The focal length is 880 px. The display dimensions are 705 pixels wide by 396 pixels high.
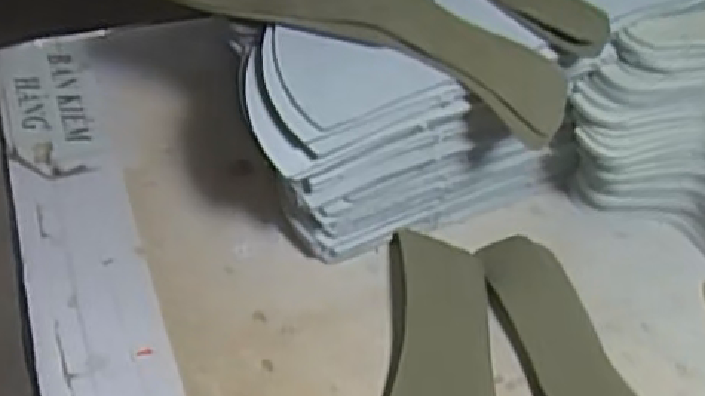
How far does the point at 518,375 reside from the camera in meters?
0.39

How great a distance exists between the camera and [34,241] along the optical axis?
0.43 metres

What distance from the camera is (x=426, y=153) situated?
1.318 feet

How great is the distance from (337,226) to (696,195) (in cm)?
18.7

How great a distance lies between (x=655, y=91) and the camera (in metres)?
0.41

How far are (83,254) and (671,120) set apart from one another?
11.33 inches

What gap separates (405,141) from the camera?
1.258ft

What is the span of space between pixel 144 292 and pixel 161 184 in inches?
3.05

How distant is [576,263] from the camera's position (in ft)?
1.46

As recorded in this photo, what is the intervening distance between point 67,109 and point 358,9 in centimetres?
20.7

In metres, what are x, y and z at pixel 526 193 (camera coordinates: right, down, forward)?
(0.095, -0.002, 0.480)

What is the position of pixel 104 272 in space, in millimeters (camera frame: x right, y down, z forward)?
(-118, 36, 420)

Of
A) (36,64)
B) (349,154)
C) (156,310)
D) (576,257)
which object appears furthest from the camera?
(36,64)

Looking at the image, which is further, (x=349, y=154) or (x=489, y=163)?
(x=489, y=163)

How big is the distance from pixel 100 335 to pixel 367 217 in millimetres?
134

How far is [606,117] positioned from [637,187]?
5.5 cm

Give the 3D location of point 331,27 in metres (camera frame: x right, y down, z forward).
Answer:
(-0.009, -0.072, 0.376)

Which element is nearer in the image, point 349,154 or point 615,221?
point 349,154

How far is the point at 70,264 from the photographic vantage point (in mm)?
421

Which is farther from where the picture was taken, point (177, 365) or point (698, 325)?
point (698, 325)

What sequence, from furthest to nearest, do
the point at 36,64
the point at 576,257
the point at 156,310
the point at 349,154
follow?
the point at 36,64, the point at 576,257, the point at 156,310, the point at 349,154

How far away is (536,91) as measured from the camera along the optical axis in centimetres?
37.7

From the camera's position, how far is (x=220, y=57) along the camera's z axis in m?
0.53
